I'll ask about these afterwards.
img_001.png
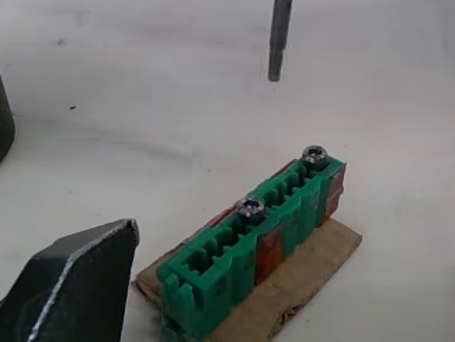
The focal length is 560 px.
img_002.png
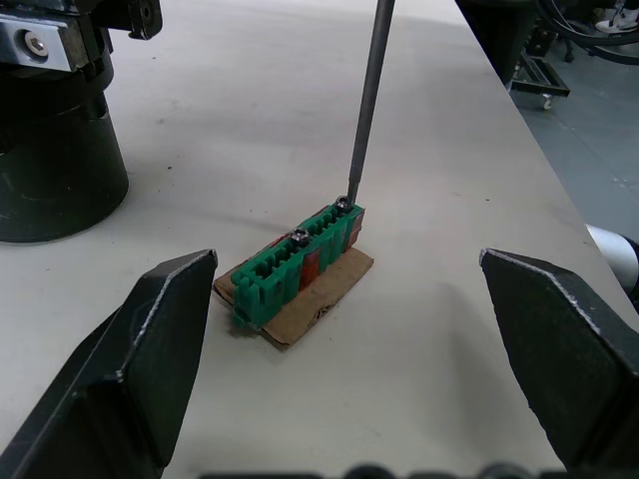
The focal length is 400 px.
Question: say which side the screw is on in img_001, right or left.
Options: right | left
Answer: right

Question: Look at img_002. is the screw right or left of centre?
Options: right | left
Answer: left

